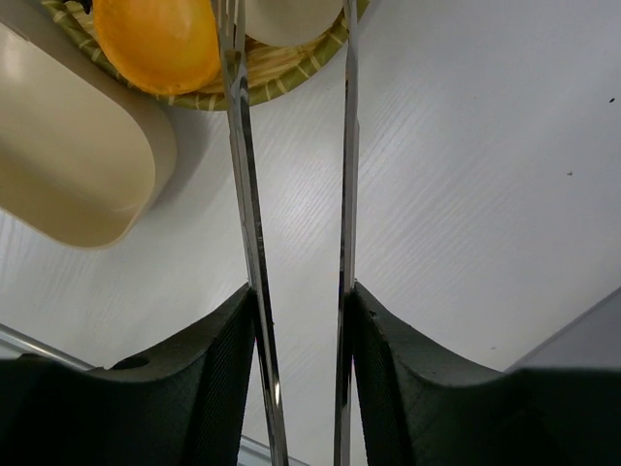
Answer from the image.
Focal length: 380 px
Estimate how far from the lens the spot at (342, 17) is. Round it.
About 0.18 m from the camera.
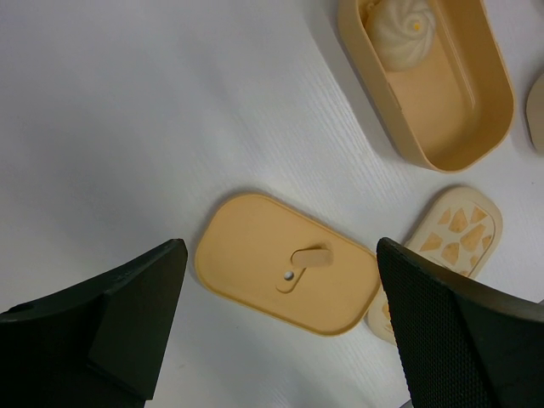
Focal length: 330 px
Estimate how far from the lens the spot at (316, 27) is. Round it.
About 0.28 m from the camera.
